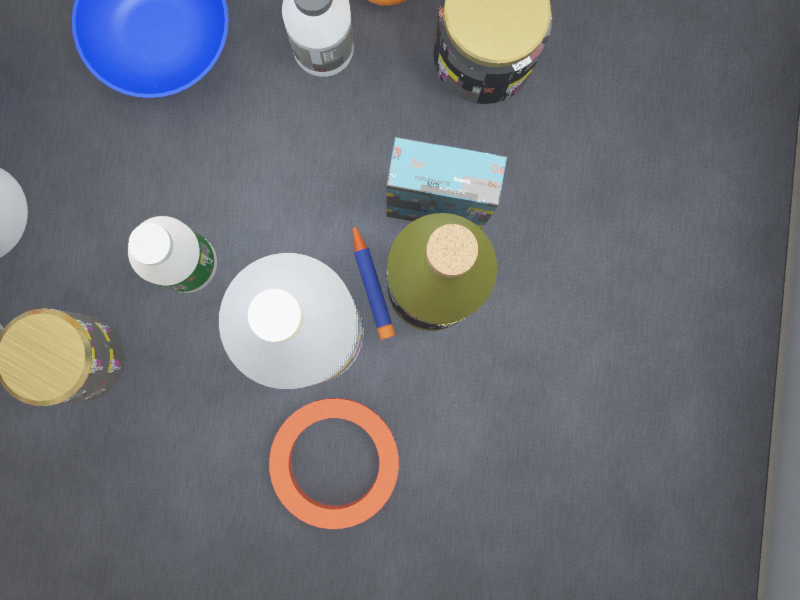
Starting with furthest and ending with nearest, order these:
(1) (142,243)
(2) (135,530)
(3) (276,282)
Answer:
(2) (135,530), (1) (142,243), (3) (276,282)

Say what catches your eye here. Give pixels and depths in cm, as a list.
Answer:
- bowl (149,42): 92.5 cm

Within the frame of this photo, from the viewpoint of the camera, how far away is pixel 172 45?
92.6 cm

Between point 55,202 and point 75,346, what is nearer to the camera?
point 75,346

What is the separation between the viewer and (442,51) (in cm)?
85.6

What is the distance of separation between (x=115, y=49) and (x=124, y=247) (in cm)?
17.2

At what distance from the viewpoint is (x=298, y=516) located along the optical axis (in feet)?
2.894

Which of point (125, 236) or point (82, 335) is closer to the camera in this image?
point (82, 335)

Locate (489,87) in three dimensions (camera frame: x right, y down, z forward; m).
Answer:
(0.073, -0.174, 0.869)

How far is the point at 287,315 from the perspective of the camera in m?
0.605

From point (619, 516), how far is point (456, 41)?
0.421 meters

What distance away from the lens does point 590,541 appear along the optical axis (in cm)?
90.8

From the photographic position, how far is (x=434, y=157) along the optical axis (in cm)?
76.3

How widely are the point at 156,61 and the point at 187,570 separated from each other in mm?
439

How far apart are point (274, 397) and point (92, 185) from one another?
243 millimetres

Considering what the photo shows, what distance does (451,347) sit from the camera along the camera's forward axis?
0.916 meters

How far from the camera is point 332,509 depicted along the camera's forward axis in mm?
883

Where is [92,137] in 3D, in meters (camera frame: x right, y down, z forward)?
(-0.268, -0.141, 0.924)
